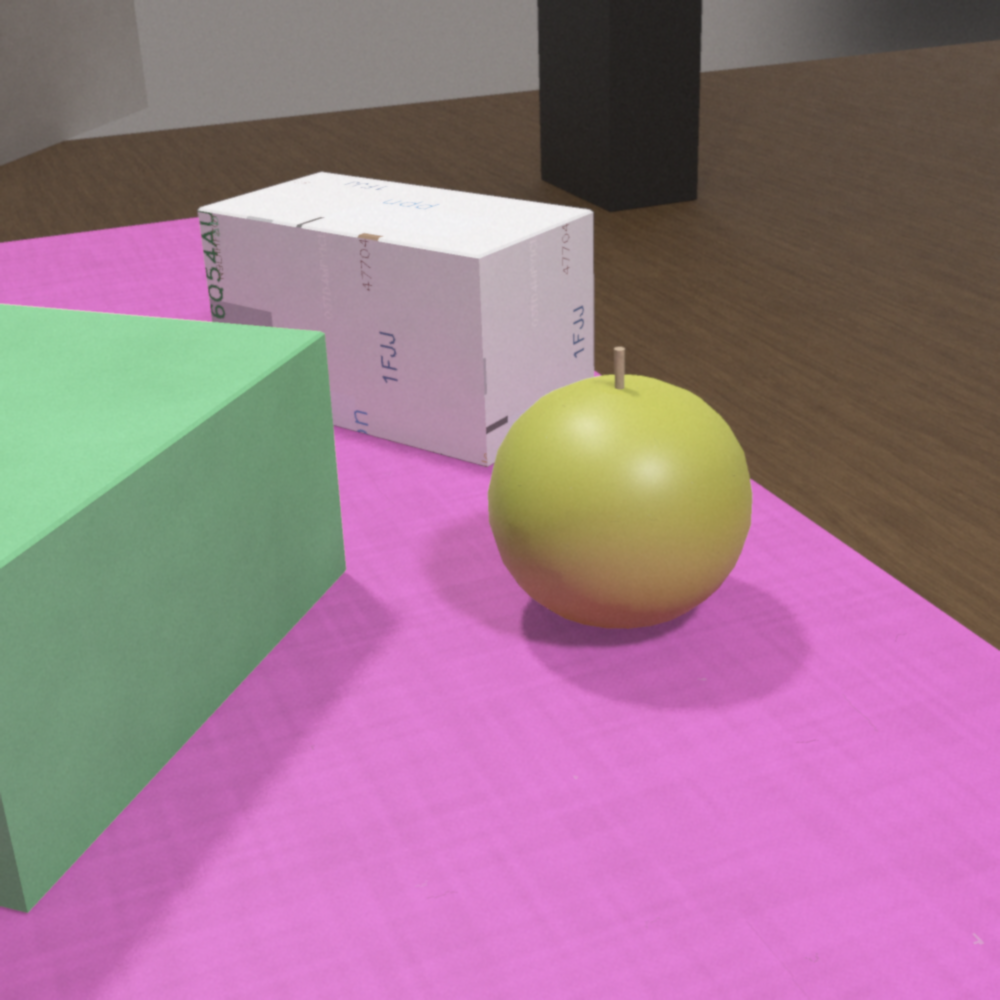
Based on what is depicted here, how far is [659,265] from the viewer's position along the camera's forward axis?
309.4 cm

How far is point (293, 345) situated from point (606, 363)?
2211mm

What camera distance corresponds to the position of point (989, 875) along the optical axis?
278 mm

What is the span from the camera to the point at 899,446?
2171 millimetres

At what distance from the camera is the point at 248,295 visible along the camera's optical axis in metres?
0.499

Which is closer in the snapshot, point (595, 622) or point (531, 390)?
point (595, 622)

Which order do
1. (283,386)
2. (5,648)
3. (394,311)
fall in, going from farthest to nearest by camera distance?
(394,311)
(283,386)
(5,648)

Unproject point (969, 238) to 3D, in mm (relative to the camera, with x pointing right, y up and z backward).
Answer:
(1063, 592, -3204)

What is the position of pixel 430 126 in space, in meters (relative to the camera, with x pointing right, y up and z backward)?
(-0.227, 1.219, -4.618)

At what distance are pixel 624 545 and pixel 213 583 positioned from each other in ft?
0.316

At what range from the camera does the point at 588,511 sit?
13.06 inches

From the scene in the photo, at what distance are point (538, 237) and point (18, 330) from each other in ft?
0.541

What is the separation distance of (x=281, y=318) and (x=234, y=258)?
2.7 centimetres

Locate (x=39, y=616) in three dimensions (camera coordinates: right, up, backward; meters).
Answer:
(-0.087, -0.022, -0.268)

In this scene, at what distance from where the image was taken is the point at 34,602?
26.7 centimetres

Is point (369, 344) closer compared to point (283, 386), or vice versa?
point (283, 386)

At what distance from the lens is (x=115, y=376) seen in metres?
0.343

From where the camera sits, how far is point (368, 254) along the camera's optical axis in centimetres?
45.7

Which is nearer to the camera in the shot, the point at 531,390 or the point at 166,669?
the point at 166,669

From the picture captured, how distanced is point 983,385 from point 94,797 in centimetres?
229.4

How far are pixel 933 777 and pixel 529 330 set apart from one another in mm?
211

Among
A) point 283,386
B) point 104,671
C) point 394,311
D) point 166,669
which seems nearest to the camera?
point 104,671

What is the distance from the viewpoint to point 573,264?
474 mm
